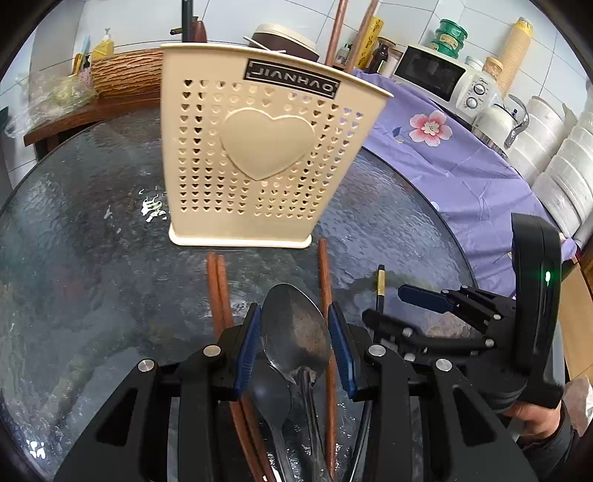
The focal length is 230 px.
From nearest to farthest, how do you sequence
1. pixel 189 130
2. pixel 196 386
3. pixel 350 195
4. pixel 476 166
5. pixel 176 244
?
pixel 196 386
pixel 189 130
pixel 176 244
pixel 350 195
pixel 476 166

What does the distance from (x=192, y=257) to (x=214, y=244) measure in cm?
2.2

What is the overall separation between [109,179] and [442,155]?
839 mm

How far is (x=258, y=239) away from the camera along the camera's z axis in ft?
0.65

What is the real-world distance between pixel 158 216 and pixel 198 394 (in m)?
0.19

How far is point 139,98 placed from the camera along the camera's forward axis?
400 millimetres

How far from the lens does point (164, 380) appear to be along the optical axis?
6.2cm

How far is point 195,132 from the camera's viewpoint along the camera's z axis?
10.9 cm

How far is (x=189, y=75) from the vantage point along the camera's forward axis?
8.0 centimetres

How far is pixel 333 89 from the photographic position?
104 mm

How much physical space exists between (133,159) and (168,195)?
0.605 feet

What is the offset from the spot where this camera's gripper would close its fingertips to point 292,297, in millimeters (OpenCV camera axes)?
(-2, -7, 1)

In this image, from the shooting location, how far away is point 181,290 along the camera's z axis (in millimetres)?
154

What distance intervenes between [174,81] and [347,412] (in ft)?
0.76

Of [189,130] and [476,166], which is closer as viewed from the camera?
[189,130]

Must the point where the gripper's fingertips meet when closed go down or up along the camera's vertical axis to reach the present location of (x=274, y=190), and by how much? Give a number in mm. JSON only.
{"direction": "up", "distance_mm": 78}

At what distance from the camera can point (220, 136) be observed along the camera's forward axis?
11.5cm

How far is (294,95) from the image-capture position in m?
0.10

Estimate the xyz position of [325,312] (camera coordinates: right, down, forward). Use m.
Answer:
(0.024, 0.051, 0.176)

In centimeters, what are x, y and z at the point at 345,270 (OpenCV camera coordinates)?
(4.9, 2.1, 21.8)

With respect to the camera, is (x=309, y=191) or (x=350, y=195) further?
(x=350, y=195)

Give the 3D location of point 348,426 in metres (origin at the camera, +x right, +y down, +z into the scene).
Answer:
(0.037, 0.125, 0.121)

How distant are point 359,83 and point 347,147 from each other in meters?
0.05

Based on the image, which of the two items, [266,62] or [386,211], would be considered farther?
[386,211]

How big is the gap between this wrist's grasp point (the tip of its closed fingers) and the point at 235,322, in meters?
0.05

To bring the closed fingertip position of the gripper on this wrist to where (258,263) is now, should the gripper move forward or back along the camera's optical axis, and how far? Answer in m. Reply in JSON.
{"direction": "forward", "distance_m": 0.061}

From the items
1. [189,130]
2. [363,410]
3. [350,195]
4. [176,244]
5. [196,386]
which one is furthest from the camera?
[350,195]
